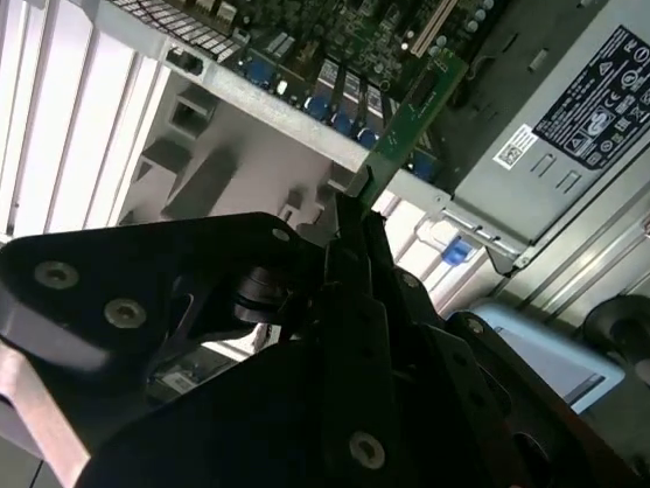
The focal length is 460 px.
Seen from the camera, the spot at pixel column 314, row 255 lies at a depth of 12 cm.
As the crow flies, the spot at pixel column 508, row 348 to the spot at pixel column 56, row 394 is 10 cm.
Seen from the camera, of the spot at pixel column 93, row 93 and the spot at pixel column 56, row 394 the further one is the spot at pixel column 93, row 93.
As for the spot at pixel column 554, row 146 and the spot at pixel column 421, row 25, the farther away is the spot at pixel column 421, row 25.
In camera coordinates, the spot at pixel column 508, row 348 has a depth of 12 cm.
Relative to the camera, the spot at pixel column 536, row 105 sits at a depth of 26 cm.
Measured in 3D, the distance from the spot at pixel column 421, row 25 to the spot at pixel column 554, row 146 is 16 cm.
